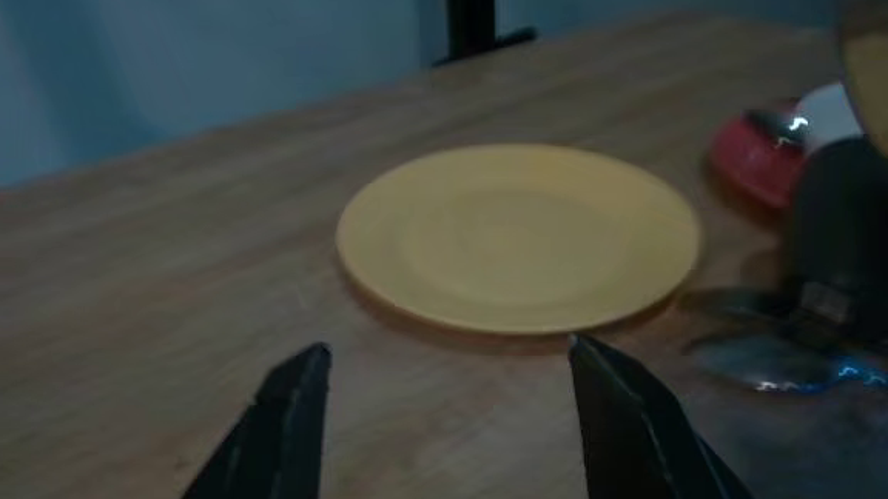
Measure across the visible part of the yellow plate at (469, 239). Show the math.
True size ≈ 20.4 cm
Edges: (338, 239), (699, 239)
Size in the image = 699 - 338 = 361 px
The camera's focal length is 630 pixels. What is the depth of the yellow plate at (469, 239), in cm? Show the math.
Depth = focal length * true size / size in the image = 630 * 20.4 / 361 = 35.6 cm
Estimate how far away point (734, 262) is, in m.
0.348
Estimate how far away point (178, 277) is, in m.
0.386
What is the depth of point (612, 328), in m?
0.317
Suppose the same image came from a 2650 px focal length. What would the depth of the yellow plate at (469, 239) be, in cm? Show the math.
Depth = focal length * true size / size in the image = 2650 * 20.4 / 361 = 149.8 cm
